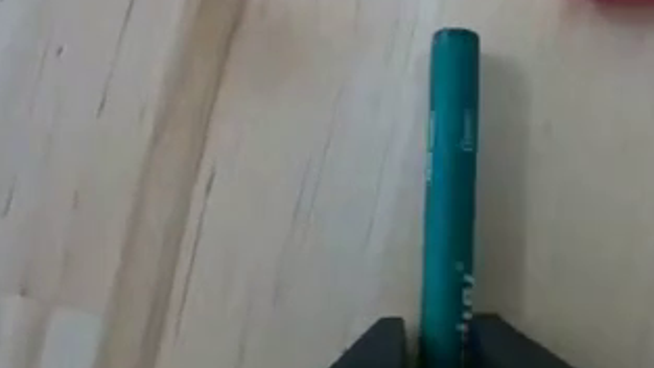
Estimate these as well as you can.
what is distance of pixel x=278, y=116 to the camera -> 100 mm
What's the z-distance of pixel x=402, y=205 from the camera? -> 95 mm
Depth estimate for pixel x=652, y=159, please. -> 89 mm
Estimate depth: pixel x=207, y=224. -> 100 mm
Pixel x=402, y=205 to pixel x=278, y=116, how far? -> 22 mm
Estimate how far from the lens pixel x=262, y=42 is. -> 102 mm
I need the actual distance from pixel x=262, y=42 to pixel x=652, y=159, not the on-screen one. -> 58 mm
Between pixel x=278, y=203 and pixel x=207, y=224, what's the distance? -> 11 mm
